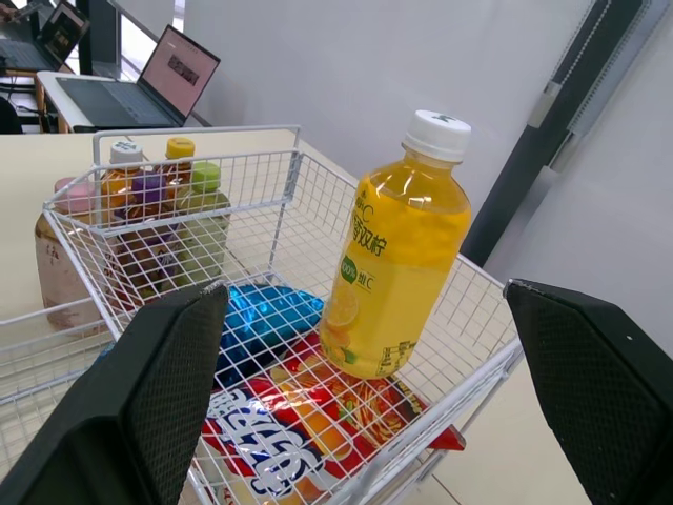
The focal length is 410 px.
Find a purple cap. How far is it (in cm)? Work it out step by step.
Location: (148, 184)
Endpoints: (147, 174), (147, 202)
Size in pixels = 202 - 174 = 28 px
True size ≈ 2.5 cm
Depth = focal length · true size / size in pixels = 410 · 2.5 / 28 = 36.6 cm
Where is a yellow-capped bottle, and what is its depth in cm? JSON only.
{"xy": [410, 218], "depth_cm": 21.2}
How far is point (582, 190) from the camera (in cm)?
72.1
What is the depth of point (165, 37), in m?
1.25
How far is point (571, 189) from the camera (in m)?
0.73
